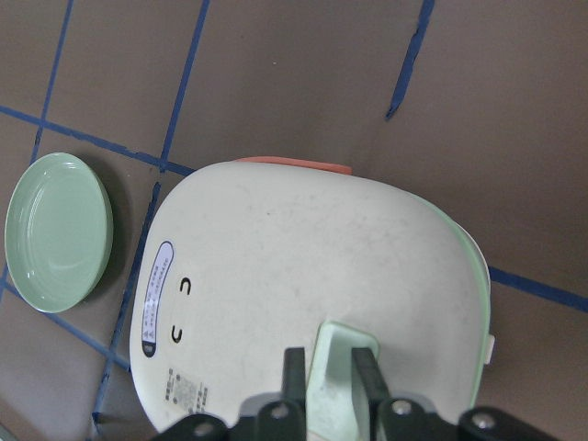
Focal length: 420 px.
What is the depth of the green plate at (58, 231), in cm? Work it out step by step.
Actual size ≈ 19.7 cm
Opposite edges: (58, 153), (58, 311)
Apparent size = 311 - 153 = 158 px
Distance from the camera = focal length × actual size / apparent size = 420 × 19.7 / 158 = 52.4 cm
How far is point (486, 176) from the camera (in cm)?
33.2
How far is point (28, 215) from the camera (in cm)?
57.3
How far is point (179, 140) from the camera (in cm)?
47.4
